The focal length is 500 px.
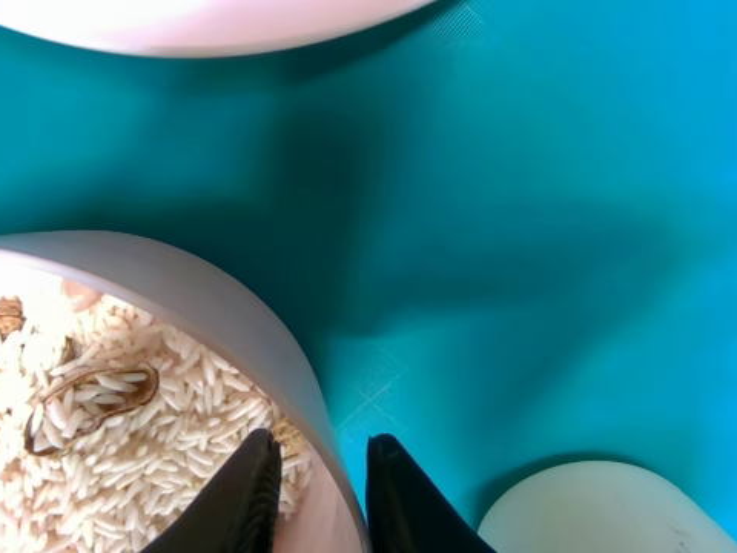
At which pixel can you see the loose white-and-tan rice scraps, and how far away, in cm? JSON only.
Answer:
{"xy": [138, 415], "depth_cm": 10.1}

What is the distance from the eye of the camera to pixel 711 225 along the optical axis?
4.43 inches

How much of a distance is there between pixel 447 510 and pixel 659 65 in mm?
92

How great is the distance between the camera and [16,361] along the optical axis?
10.0 centimetres

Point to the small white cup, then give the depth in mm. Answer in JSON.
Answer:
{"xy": [593, 507], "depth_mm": 113}

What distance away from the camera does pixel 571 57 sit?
0.327 ft

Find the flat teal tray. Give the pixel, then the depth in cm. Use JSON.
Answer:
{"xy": [524, 231], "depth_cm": 11.2}

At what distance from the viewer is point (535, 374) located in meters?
0.12

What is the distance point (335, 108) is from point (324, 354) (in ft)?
0.18

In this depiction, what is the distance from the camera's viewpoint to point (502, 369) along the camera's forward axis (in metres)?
0.12

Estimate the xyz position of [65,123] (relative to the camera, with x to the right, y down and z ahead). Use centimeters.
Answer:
(-6.4, -3.2, 9.9)

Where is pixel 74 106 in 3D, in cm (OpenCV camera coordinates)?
(-6.1, -3.5, 9.8)

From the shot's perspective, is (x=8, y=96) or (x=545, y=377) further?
(x=545, y=377)

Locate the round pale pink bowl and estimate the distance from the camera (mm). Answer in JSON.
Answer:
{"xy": [215, 300], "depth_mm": 91}

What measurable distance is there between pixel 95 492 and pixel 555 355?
107 mm

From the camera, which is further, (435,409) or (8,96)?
(435,409)

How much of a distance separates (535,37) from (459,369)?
0.240ft

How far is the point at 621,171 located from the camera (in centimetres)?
10.8

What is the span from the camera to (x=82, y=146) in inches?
3.97

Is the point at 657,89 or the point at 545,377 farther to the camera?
the point at 545,377

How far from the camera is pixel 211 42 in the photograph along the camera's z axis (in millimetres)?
77
